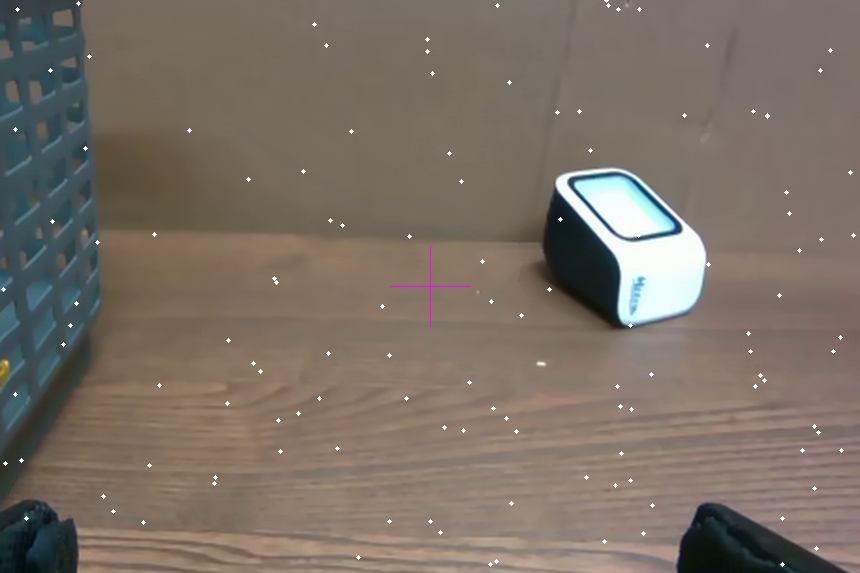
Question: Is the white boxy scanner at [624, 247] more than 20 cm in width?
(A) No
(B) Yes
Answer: A

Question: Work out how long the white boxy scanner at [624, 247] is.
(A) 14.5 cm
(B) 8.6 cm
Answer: A

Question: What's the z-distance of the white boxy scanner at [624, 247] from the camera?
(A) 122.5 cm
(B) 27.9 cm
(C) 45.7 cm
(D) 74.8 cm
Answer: C

